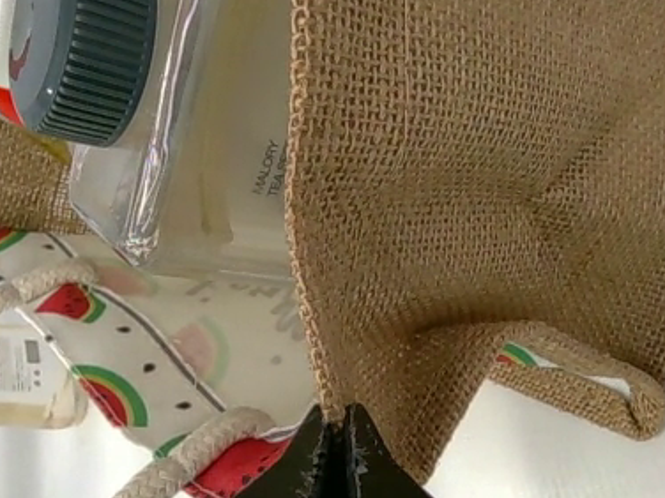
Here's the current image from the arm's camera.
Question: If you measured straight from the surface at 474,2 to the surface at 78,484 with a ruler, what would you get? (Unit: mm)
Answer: 522 millimeters

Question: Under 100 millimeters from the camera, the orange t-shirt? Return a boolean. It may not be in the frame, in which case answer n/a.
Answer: n/a

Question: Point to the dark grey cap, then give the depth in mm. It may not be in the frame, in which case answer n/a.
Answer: 82,34, 173 millimeters

